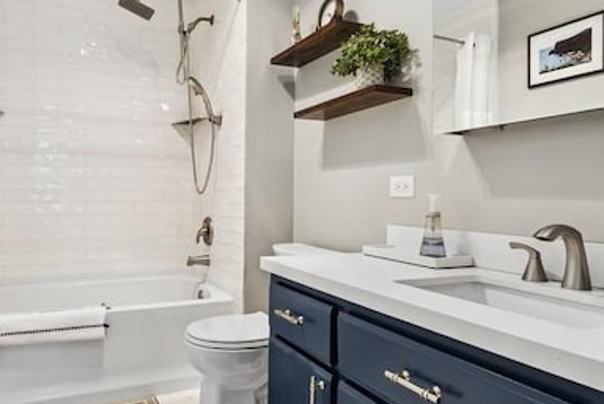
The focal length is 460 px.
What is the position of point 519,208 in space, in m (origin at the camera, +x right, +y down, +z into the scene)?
(0.68, 0.02, 1.59)

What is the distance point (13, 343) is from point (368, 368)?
1.79m

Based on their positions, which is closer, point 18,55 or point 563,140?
point 563,140

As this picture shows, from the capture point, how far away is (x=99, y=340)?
90.0 inches

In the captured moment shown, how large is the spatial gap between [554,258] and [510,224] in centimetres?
19

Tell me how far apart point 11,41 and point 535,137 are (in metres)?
3.10

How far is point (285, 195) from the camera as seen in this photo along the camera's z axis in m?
2.75

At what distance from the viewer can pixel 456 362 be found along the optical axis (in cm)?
97

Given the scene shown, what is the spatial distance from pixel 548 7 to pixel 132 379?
2404 mm

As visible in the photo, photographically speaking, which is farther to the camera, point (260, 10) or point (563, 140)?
point (260, 10)

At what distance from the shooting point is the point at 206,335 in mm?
1965

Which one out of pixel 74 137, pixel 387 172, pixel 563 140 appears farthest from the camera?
pixel 74 137

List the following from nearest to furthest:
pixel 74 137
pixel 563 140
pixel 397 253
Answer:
pixel 563 140 < pixel 397 253 < pixel 74 137

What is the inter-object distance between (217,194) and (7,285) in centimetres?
148

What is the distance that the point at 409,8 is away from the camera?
78.9 inches

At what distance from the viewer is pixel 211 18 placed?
3.08 m

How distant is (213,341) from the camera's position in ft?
6.28

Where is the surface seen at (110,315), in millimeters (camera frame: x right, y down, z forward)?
(-1003, 593, 2317)

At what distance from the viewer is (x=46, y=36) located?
298 cm

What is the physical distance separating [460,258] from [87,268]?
98.6 inches

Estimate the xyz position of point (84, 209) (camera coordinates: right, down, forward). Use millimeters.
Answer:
(-1545, 57, 3098)

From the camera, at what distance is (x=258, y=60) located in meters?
2.65

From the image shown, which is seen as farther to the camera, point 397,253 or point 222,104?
point 222,104
